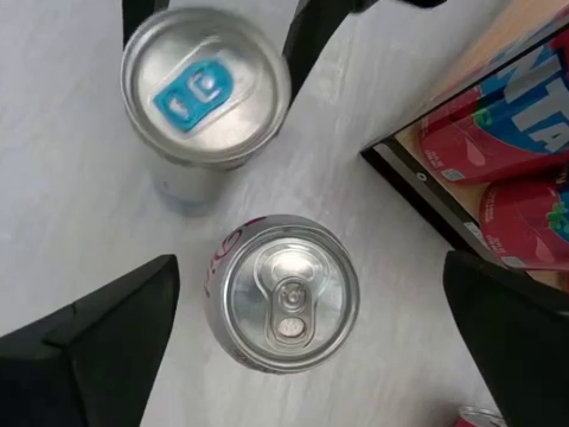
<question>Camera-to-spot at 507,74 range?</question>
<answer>Approx. 6.6 in.</answer>
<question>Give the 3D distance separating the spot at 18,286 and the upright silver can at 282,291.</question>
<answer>Approx. 7.2 in.</answer>
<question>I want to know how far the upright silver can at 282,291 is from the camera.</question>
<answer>Approx. 5.7 in.</answer>
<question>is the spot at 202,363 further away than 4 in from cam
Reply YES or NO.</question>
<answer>YES.</answer>
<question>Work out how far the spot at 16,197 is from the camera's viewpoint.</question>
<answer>Approx. 9.2 in.</answer>
